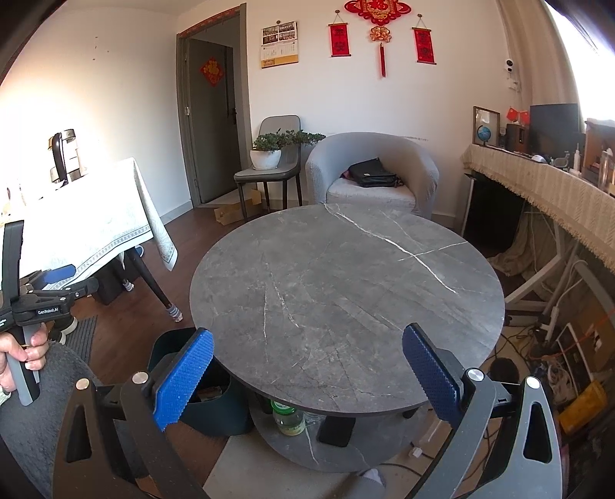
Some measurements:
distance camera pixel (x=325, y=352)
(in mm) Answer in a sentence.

From the lens, pixel (x=325, y=352) is about 209mm away.

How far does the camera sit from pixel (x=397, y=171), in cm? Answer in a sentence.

Pixel (x=397, y=171) is at a depth of 132.8cm.

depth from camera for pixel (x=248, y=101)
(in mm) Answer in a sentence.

Seen from the camera, pixel (x=248, y=101) lies at a depth of 1614mm.

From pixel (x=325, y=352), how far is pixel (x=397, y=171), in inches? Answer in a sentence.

From pixel (x=325, y=352) to pixel (x=397, y=171) it is 55.0in.

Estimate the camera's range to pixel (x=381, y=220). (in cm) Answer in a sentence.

The camera sees pixel (x=381, y=220) at a depth of 46.8cm.

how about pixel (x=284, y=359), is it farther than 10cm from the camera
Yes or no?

yes

